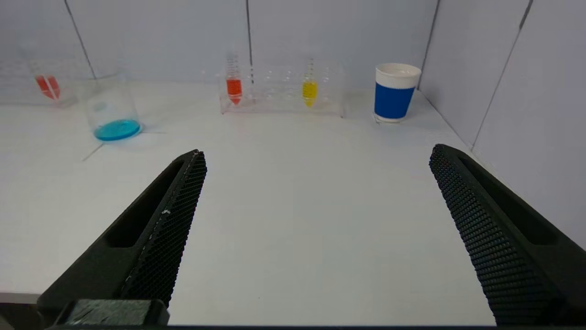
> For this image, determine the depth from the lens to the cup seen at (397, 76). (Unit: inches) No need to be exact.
19 inches.
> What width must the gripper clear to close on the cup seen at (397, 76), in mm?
63 millimeters.
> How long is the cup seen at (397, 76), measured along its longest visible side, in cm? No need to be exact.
11 centimeters.
